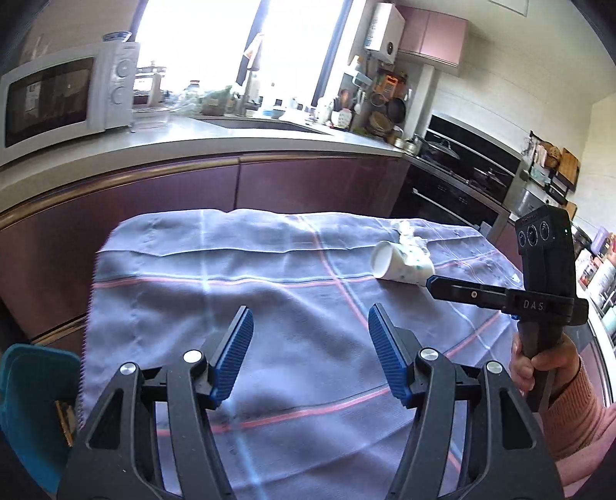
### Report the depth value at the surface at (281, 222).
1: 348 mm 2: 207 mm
1

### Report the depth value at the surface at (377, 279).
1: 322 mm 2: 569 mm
1

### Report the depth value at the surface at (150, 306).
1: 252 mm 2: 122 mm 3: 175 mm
3

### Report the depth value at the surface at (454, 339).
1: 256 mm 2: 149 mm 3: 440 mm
1

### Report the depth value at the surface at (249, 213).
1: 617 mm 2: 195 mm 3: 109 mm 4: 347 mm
4

